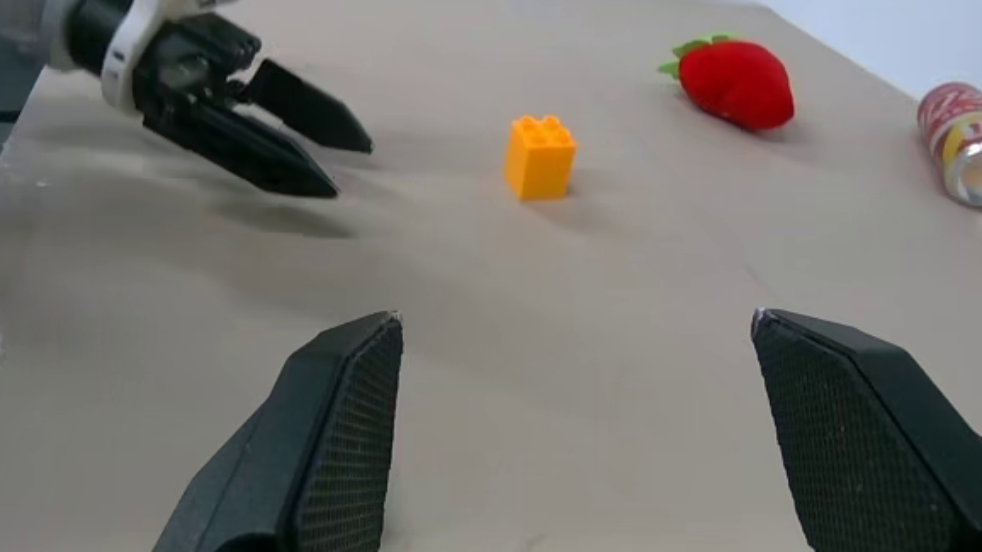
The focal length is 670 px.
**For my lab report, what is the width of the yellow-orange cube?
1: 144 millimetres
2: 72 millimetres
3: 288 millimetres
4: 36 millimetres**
4

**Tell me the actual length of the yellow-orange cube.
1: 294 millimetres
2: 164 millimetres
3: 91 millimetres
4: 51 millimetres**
4

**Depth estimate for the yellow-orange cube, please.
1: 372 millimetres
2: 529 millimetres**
1

